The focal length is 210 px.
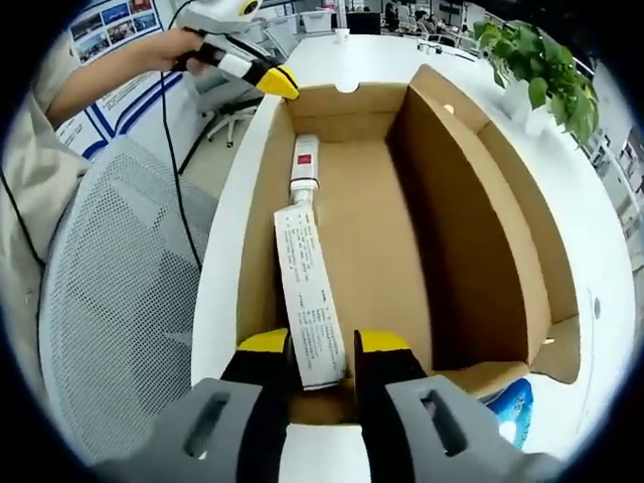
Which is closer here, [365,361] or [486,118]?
[365,361]

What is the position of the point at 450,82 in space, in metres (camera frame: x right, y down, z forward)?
(0.162, -0.198, 0.178)

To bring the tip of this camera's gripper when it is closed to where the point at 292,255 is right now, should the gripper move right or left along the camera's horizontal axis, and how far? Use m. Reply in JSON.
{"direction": "left", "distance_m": 0.030}

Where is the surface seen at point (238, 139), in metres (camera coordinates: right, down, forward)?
(-0.727, -0.853, 1.594)

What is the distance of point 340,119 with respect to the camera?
0.773ft

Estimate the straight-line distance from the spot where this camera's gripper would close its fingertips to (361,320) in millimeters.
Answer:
43

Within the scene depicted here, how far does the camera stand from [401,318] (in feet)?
0.522

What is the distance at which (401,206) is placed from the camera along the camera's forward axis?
20.9 cm

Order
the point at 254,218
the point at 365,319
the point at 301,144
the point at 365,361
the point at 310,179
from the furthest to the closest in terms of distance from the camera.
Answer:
the point at 301,144, the point at 310,179, the point at 365,319, the point at 254,218, the point at 365,361

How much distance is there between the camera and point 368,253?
0.190 meters

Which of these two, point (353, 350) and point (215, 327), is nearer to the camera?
point (353, 350)

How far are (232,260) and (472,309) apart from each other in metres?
0.222

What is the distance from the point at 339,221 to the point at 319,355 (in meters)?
0.135

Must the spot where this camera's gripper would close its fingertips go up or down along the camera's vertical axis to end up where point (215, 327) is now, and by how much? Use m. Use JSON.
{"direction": "down", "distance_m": 0.032}

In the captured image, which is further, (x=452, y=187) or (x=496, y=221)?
(x=452, y=187)

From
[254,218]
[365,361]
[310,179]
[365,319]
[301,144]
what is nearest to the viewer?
[365,361]

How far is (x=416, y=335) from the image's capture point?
0.492 feet

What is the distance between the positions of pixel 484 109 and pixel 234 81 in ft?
6.108

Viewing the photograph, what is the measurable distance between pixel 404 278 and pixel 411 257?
0.022m

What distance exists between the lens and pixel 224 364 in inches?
6.15

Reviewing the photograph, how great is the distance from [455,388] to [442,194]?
0.526ft

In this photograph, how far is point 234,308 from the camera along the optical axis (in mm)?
182

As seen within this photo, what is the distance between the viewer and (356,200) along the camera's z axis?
21.8cm

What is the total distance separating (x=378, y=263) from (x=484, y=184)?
112 millimetres

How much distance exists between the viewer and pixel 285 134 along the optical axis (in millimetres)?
205

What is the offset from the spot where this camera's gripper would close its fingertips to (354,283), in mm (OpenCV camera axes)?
(16, -16, 52)

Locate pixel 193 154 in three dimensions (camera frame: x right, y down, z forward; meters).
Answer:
(-1.217, -0.785, 1.617)
